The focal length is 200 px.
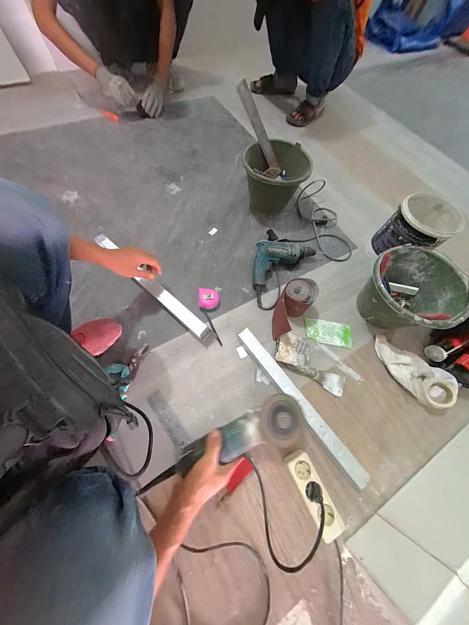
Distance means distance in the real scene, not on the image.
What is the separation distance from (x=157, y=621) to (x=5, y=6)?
215.0 cm

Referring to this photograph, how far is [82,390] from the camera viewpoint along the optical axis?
186 mm

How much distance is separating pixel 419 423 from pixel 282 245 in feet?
2.112

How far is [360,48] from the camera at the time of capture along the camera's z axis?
896 mm

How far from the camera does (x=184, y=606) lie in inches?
15.40

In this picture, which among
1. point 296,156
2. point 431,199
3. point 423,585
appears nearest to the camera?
point 423,585

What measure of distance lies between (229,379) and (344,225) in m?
0.756

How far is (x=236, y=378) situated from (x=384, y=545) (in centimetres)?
43.1

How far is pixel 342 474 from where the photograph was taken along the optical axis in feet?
1.601

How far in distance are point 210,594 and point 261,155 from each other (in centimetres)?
122.8

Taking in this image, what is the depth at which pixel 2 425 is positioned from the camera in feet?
0.448

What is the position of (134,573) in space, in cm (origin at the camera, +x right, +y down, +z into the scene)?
(-8.2, 21.5, 16.4)

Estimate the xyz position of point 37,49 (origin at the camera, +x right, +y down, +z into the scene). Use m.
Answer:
(-0.950, -1.268, 0.957)

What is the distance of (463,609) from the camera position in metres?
0.272

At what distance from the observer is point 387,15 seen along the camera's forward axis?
51.18 inches

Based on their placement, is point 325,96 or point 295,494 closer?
point 295,494

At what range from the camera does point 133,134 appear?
0.933 m

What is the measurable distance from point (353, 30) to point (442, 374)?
4.429 ft

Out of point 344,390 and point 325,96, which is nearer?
point 344,390

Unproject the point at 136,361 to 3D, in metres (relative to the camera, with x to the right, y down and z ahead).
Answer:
(-0.274, 0.139, 0.558)

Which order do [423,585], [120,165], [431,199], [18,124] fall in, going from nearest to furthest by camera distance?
1. [423,585]
2. [431,199]
3. [120,165]
4. [18,124]

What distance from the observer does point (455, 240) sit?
1.287m

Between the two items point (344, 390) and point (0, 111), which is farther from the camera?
point (0, 111)
